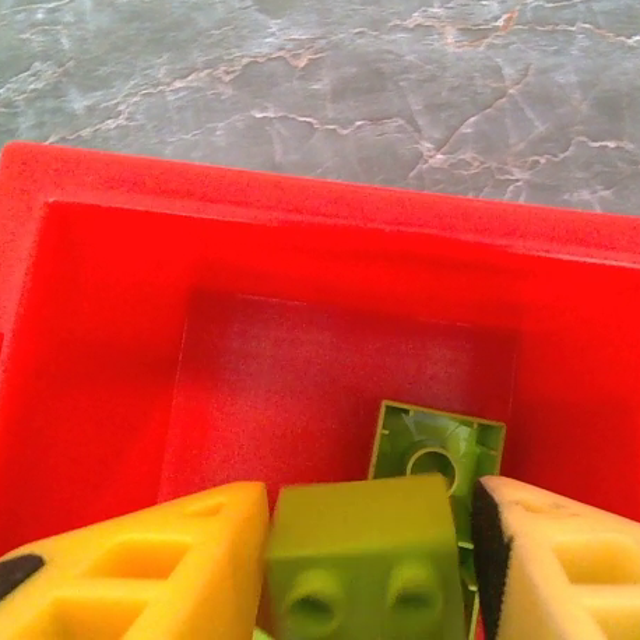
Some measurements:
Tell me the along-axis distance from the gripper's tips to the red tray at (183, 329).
7.1 cm

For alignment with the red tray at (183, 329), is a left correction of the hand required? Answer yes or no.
yes

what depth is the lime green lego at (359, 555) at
7.7 cm

